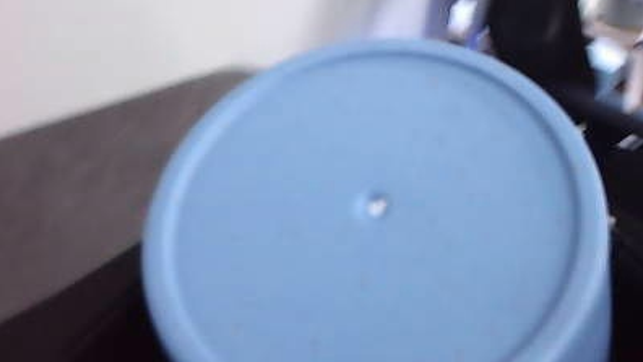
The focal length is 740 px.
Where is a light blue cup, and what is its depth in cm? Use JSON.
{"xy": [377, 288], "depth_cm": 8.5}
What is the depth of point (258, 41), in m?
1.067
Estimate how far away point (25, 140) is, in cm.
76.4
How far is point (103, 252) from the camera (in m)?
0.636
